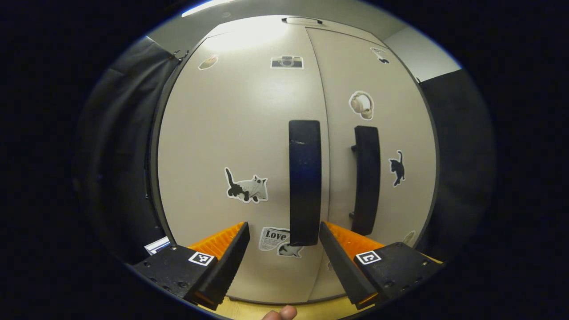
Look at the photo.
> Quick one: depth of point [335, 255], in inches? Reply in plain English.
Along the camera's viewing axis, point [335, 255] is 3.3 in out.
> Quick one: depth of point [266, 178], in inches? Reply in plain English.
Along the camera's viewing axis, point [266, 178] is 6.1 in out.
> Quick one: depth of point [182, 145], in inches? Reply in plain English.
Along the camera's viewing axis, point [182, 145] is 6.1 in out.
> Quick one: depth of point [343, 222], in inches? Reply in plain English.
Along the camera's viewing axis, point [343, 222] is 6.1 in out.
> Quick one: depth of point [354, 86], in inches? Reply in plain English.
Along the camera's viewing axis, point [354, 86] is 6.4 in out.
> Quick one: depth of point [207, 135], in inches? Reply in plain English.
Along the camera's viewing axis, point [207, 135] is 6.2 in out.
